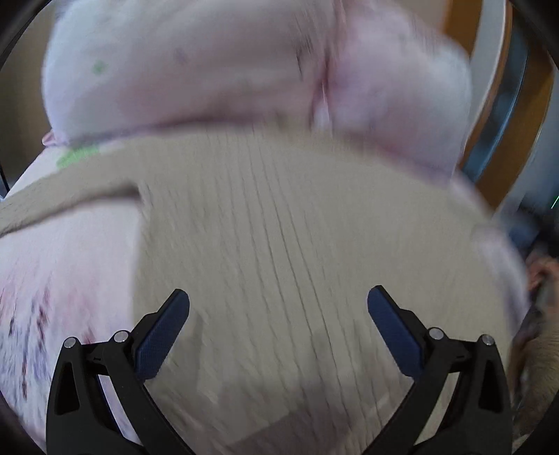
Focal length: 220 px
depth from camera for pixel (188, 290)
Use centimeters. Answer: Somewhere near 14.9cm.
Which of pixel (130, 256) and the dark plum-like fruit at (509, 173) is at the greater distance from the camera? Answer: I can't tell, because I don't see any dark plum-like fruit.
Find a beige ribbed garment and give the pixel. Answer: (279, 228)
